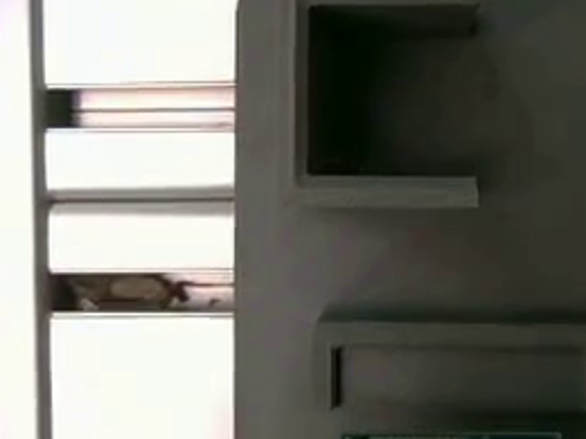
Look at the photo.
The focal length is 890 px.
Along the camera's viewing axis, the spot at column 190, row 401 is twenty centimetres out.
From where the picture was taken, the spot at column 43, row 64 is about twenty centimetres away.
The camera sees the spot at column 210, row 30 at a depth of nineteen centimetres.
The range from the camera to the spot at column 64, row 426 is twenty centimetres.
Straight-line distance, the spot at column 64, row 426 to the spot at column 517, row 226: eleven centimetres.
